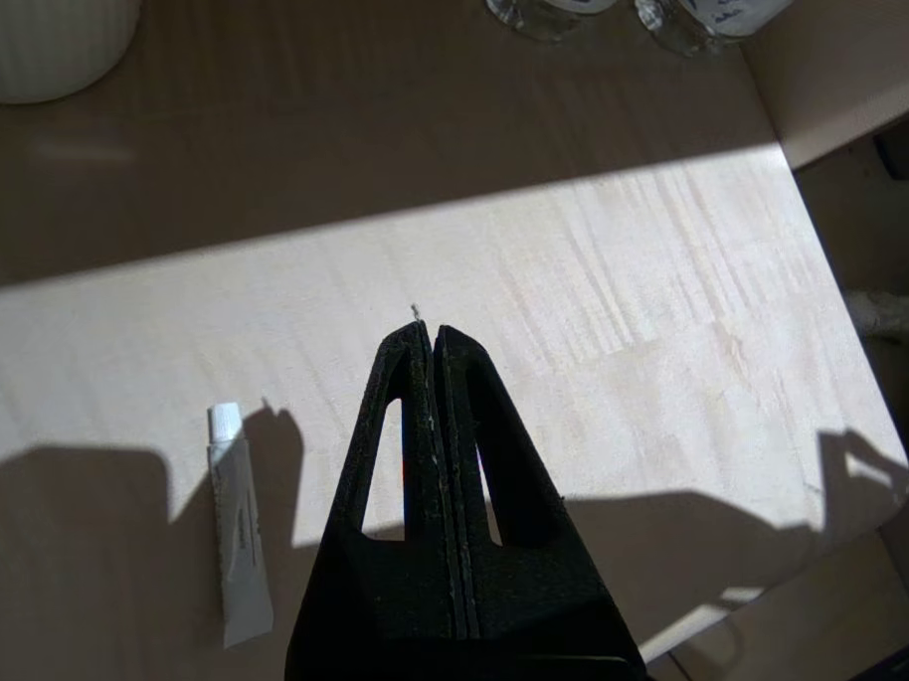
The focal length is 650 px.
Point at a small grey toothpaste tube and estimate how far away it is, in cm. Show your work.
Pixel: (247, 597)
Opposite edges: (229, 402), (249, 638)
Size in pixels = √((249 − 229)² + (638 − 402)²) = 237 px
Physical size ≈ 7.4 cm
Distance = focal length × physical size ÷ size in pixels = 650 × 7.4 ÷ 237 = 20.3 cm
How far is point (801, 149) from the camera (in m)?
0.332
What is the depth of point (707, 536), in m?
0.274
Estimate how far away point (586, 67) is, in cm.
30.4
